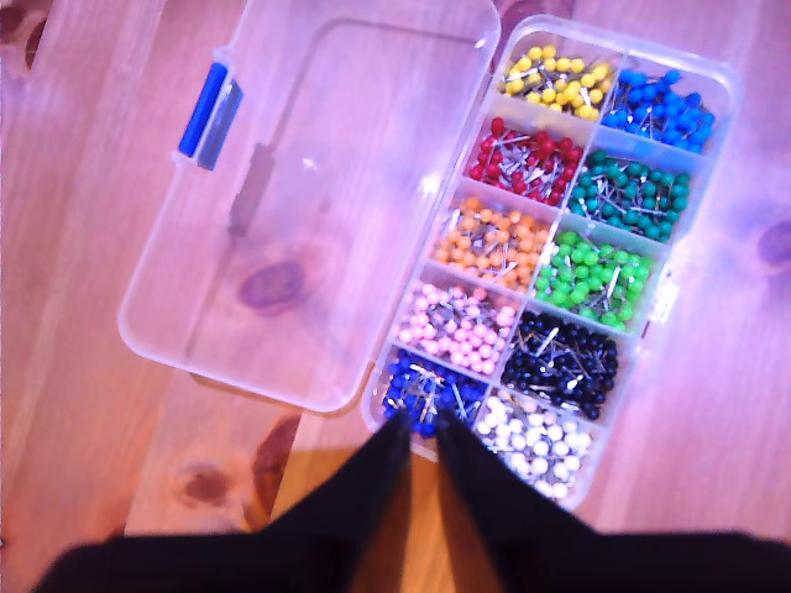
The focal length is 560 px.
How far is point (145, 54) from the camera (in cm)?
19.9
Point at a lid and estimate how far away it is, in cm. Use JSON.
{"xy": [287, 237], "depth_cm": 18.3}
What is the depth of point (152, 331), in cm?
18.9
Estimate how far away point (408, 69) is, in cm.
18.1
